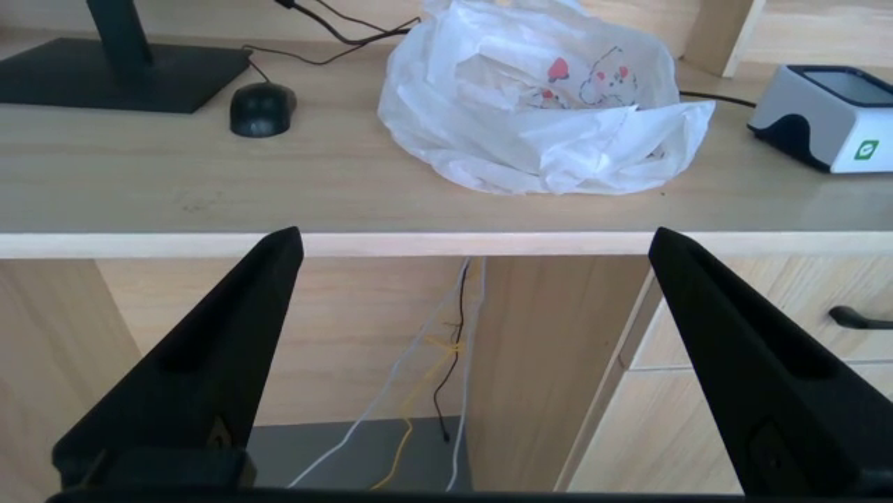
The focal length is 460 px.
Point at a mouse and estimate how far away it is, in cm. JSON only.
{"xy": [261, 108], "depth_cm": 39.8}
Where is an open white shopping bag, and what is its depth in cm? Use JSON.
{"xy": [537, 91], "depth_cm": 51.6}
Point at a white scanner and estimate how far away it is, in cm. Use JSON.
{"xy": [837, 119], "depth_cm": 39.1}
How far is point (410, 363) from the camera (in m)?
1.057
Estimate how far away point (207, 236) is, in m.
0.280
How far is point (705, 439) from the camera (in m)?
0.483
